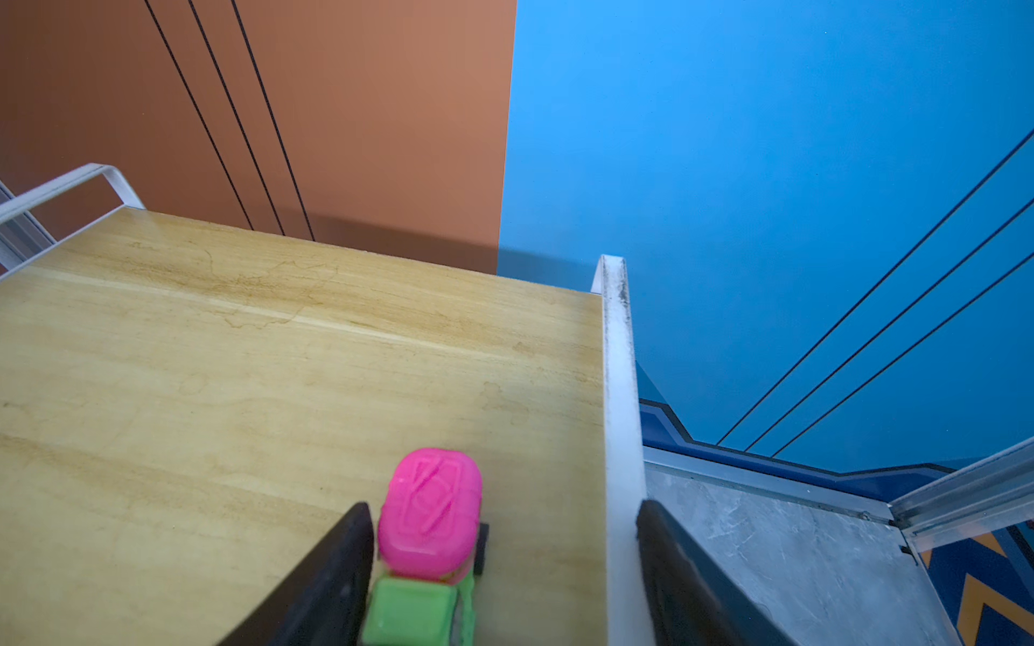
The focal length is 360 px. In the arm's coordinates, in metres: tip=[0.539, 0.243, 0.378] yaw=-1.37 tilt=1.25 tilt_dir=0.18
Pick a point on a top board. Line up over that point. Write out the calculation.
Top board: at (224, 392)
Spot straight below the gripper: (494, 549)
Error right in the picture ≈ -0.106 m
Error up in the picture ≈ 0.049 m
Picture right, in the arm's axes = (cos(yaw), sin(yaw)) = (cos(-1.37), sin(-1.37)) = (0.199, -0.980)
Picture up, in the arm's axes = (-sin(yaw), cos(yaw)) = (0.980, 0.199)
Move = error right × picture right + error up × picture up = -0.106 × (0.199, -0.980) + 0.049 × (0.980, 0.199) = (0.027, 0.114) m
New position = tip + move = (0.539, 0.243) + (0.027, 0.114) = (0.566, 0.357) m
Distance to move = √(0.027² + 0.114²) = 0.117 m
Lined up before the move (within 0.02 m)? 0.117 ≥ 0.02, so no
